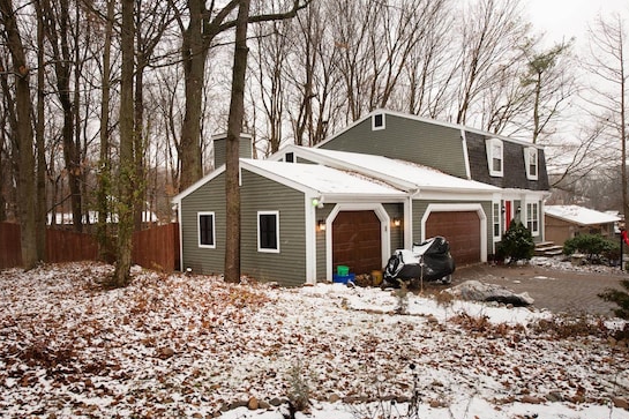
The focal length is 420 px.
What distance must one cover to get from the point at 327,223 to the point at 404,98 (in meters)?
19.3

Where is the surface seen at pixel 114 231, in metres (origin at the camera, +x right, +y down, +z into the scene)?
(-5.16, 0.57, 10.63)

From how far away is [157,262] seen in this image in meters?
15.0

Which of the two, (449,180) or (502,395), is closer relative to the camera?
(502,395)

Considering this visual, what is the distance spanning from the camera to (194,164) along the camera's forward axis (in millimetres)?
15173

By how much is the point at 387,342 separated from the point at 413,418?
2304mm

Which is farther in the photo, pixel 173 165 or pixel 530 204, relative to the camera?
pixel 173 165

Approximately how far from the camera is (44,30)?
13.4 meters

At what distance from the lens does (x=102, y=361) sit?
4946 mm

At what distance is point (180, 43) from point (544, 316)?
16896mm

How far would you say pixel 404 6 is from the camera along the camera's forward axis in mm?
24126

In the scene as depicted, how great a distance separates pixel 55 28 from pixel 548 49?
26191mm

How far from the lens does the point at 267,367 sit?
201 inches

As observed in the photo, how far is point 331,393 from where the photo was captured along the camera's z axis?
4.44 meters

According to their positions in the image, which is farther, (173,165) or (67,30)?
(173,165)

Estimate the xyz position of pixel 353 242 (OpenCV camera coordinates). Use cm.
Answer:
(116, 101, 1265)

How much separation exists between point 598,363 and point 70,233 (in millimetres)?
16745

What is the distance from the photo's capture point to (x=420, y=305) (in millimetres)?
8502

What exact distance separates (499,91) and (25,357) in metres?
28.5

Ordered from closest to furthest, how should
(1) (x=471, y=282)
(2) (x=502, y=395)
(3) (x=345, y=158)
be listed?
(2) (x=502, y=395) < (1) (x=471, y=282) < (3) (x=345, y=158)

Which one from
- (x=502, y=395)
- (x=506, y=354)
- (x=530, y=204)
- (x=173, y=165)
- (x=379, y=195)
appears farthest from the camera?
(x=173, y=165)

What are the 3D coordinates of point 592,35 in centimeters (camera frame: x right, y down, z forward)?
(1294, -812, 2051)

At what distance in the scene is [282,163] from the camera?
14.4 meters
